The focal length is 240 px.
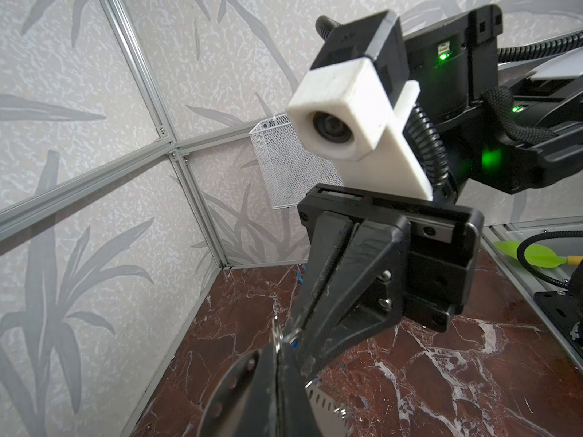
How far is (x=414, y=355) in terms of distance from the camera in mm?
436

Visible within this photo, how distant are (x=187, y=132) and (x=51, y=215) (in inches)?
14.19

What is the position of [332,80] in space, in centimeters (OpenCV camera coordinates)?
(1.5, -4.7, 9.0)

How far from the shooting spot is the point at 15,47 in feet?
1.188

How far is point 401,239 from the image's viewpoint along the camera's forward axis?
0.124m

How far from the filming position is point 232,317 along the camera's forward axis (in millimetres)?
601

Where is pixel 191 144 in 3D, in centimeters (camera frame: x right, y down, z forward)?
(-26.7, -18.3, 63.6)

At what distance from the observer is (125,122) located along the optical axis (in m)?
0.539

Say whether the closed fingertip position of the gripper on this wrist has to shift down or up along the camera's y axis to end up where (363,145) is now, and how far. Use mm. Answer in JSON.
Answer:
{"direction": "up", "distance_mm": 77}

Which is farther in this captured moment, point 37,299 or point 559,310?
point 559,310

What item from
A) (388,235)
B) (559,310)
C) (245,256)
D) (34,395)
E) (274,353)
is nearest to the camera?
(274,353)

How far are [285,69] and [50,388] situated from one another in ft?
2.277

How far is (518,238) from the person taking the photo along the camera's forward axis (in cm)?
59.9

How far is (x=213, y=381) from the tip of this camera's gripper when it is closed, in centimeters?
47.7

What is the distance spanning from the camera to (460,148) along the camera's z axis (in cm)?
19.5

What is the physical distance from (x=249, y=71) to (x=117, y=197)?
0.395 metres

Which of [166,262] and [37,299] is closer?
[37,299]

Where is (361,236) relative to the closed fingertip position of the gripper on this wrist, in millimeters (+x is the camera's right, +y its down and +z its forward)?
(42, -42, 36)

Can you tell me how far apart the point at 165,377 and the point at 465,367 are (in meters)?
0.556

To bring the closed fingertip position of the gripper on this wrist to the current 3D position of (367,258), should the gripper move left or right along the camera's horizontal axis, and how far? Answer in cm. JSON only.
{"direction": "right", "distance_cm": 4.3}

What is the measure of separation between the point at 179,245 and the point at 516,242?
0.815m

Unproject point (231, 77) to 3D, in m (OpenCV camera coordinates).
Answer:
(-0.146, -0.315, 0.577)

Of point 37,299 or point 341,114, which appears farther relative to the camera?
point 37,299

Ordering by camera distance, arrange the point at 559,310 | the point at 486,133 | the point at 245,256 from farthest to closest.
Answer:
1. the point at 245,256
2. the point at 559,310
3. the point at 486,133

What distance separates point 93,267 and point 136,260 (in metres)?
0.093

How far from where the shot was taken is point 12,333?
32.4cm

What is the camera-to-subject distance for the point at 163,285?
0.594 m
